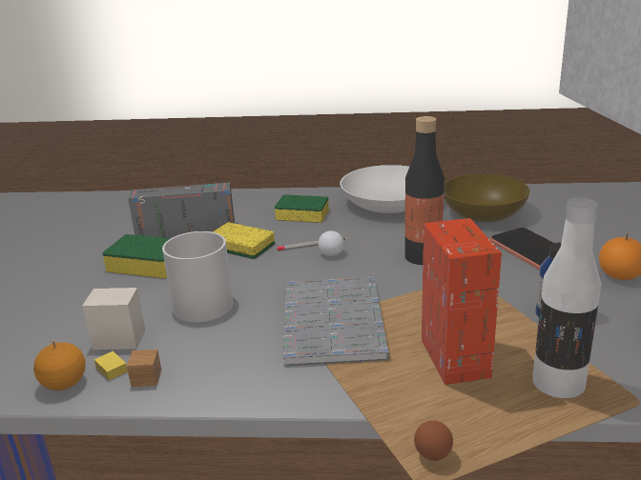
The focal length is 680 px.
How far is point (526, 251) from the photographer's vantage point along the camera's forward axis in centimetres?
108.7

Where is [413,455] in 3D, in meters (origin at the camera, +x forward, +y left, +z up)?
(0.706, -0.097, -0.226)

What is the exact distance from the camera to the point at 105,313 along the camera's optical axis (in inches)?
34.84

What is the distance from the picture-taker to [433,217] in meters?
1.046

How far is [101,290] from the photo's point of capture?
0.914 meters

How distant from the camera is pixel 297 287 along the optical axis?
3.312 ft

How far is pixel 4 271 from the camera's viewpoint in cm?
113.0

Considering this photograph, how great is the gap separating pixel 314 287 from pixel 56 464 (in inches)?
56.17

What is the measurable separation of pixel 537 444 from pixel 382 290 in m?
0.359

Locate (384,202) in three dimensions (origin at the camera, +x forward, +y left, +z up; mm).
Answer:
(1207, -115, 67)

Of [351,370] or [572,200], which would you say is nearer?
[572,200]

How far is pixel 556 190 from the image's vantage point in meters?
1.333

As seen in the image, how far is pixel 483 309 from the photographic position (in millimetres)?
767

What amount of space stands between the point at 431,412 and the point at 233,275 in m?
0.435

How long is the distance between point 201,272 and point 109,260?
246 millimetres
